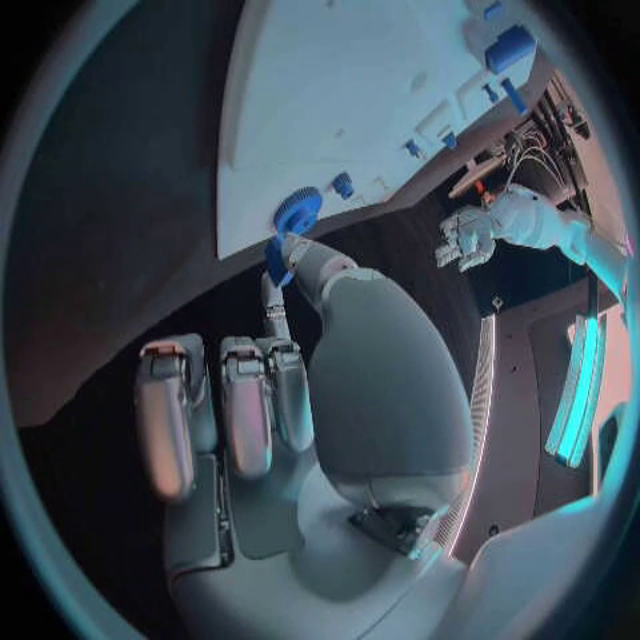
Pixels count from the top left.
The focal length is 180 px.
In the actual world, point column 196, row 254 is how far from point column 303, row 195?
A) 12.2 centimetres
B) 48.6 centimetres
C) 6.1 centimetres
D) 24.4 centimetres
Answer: A)
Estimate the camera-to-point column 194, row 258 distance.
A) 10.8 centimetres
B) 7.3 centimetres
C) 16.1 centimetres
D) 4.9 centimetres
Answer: C)
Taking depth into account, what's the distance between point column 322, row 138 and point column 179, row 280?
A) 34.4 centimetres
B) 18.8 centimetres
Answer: B)
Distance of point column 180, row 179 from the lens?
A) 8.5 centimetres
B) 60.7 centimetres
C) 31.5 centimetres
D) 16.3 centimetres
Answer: A)
